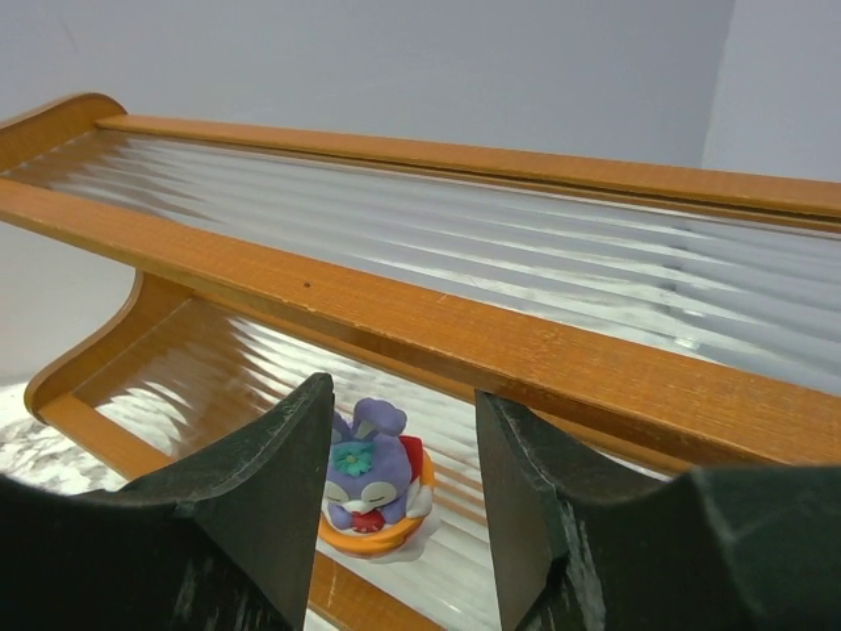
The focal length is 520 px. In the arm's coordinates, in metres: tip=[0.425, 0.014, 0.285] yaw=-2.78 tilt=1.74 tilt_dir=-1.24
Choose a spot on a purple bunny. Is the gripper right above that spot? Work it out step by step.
Purple bunny: at (369, 469)
Spot straight below the gripper: (403, 386)
Offset right in the picture ≈ -0.022 m
Offset up in the picture ≈ 0.004 m
Picture right, in the arm's axes = (cos(yaw), sin(yaw)) = (cos(-2.78), sin(-2.78)) = (-0.935, -0.354)
Picture up, in the arm's axes = (-sin(yaw), cos(yaw)) = (0.354, -0.935)
Move = offset right × picture right + offset up × picture up = -0.022 × (-0.935, -0.354) + 0.004 × (0.354, -0.935) = (0.022, 0.004) m
New position = tip + move = (0.425, 0.014) + (0.022, 0.004) = (0.447, 0.018) m
Length of the move = √(0.022² + 0.004²) = 0.022 m
Lined up (within 0.02 m)? 0.022 ≥ 0.02, so no
